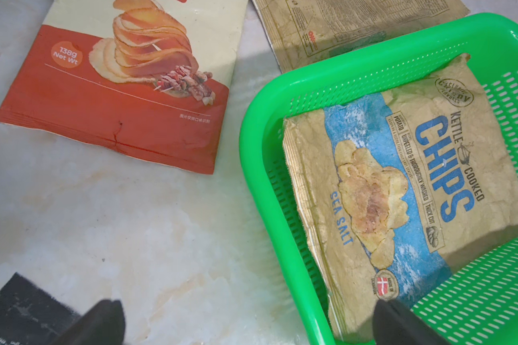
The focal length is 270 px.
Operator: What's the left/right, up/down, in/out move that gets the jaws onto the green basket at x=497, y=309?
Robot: Right: 22.7 cm, down: 13.3 cm, forward: 9.0 cm.
